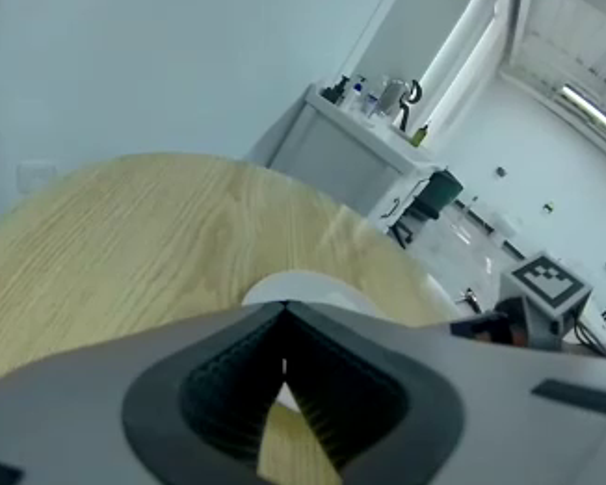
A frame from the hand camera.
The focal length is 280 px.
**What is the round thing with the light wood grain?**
A wooden table top.

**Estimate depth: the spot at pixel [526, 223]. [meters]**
It's about 4.12 meters away.

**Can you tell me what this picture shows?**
A tilted view past a grey gripper shows a round wooden table with a white round object on it, in a pale-walled room with a cluttered white cabinet or counter in the background.

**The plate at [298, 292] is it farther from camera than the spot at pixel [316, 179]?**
No

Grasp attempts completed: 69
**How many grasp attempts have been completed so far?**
69 grasp attempts.

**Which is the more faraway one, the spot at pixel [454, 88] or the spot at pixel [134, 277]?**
The spot at pixel [454, 88] is deeper.

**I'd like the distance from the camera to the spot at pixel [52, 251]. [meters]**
The camera is 0.18 meters from the spot at pixel [52, 251].

